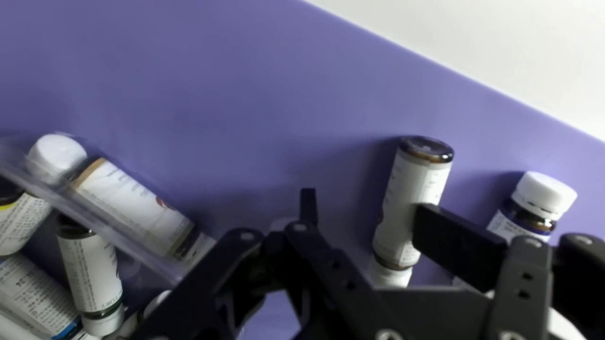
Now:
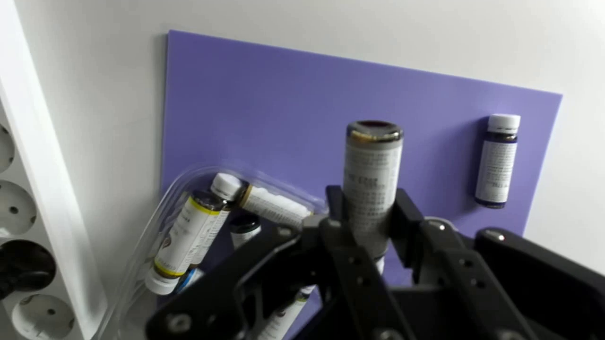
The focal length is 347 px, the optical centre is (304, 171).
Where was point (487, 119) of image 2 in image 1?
[518, 177]
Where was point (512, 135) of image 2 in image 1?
[547, 221]
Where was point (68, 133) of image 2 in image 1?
out of view
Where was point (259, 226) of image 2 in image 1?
[96, 234]
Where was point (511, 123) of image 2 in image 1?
[553, 204]
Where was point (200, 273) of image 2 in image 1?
[15, 265]
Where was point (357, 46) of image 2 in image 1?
out of view
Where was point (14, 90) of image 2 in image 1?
out of view
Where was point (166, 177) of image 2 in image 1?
out of view
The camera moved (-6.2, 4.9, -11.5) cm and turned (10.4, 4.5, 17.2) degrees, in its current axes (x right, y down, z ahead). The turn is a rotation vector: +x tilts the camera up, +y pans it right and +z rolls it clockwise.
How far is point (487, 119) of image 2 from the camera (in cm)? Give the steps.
Same point in image 1: (518, 177)
Lens distortion: small
Corrected for the turn = (518, 177) rotated by (-10.4, -4.5, -17.2) degrees = (485, 181)
Shift in y = 181 - 119 = 62 px
Pixels from centre = 181 - 171 = 10 px
Depth = (focal length × move down - pixels from centre × move ahead) / shift = (347 × 4.9 - 10 × (-11.5)) / 62 = (1700.3 - (-115)) / 62 = 1815.3 / 62 = 29.3 cm
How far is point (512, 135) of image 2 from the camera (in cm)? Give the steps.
Same point in image 1: (547, 221)
Lens distortion: small
Corrected for the turn = (547, 221) rotated by (-10.4, -4.5, -17.2) degrees = (527, 213)
Shift in y = 213 - 135 = 78 px
Pixels from centre = 213 - 171 = 42 px
Depth = (focal length × move down - pixels from centre × move ahead) / shift = (347 × 4.9 - 42 × (-11.5)) / 78 = (1700.3 - (-483)) / 78 = 2183.3 / 78 = 28.0 cm
